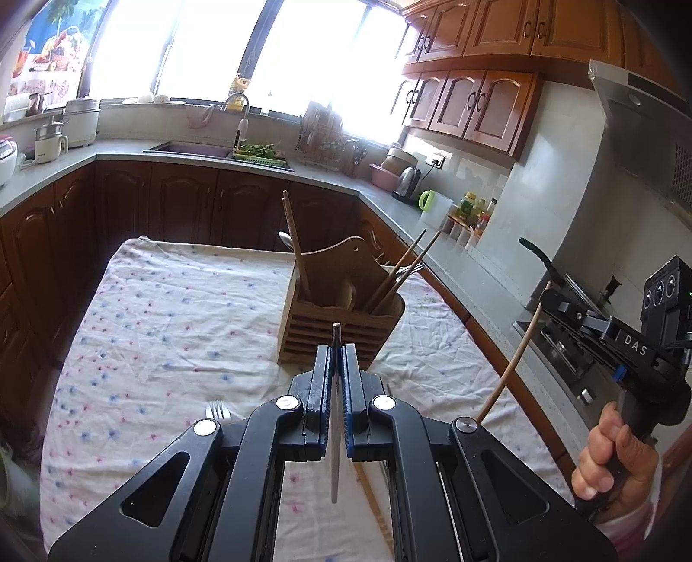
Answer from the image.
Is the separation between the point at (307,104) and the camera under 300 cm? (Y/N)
Y
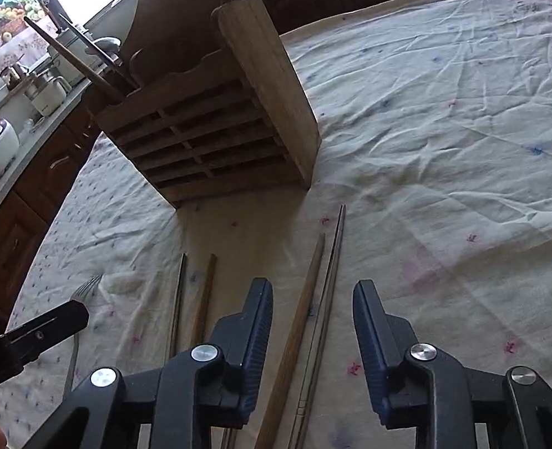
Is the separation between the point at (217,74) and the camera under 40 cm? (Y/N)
Y
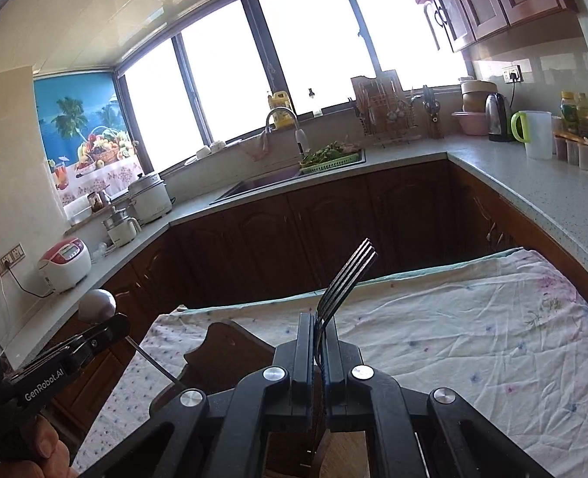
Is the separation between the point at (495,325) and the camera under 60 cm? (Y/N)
Y
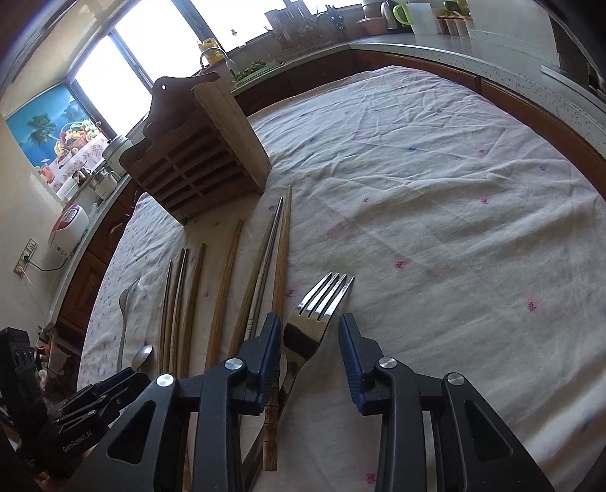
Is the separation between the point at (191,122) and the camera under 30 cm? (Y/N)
Y
